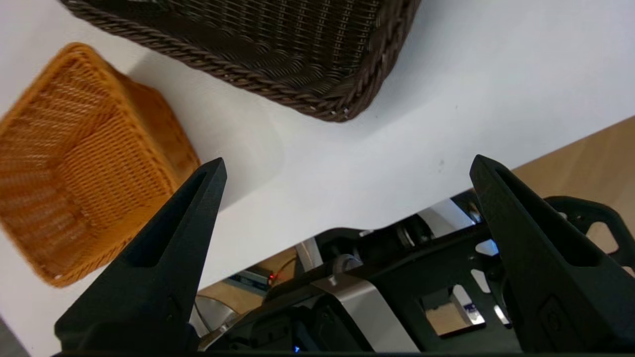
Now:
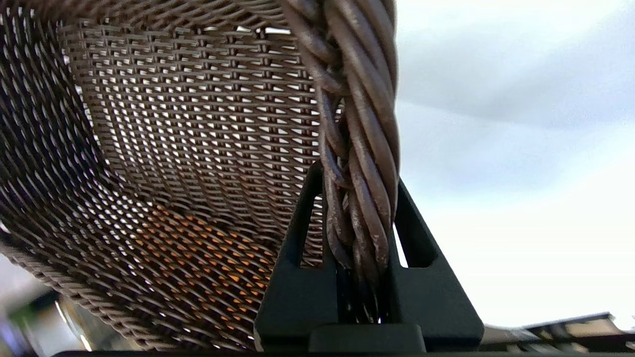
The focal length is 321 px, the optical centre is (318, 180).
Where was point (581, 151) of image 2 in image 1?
[416, 87]
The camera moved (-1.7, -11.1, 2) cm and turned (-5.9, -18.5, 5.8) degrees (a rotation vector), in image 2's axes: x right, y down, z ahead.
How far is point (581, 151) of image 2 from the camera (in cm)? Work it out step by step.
Match in image 1: (416, 87)
Lens distortion: small
Corrected for the turn = (416, 87) rotated by (5.9, 18.5, -5.8) degrees = (539, 12)
Disparity in y = 12 - 151 = -139 px
Pixels from centre = 12 - 180 = -168 px
Depth = (focal length * move down - pixels from centre * move ahead) / disparity = (321 * (-11.1) - (-168) * 2) / (-139) = (-3563.1 - (-336)) / (-139) = -3227.1 / (-139) = 23.2 cm
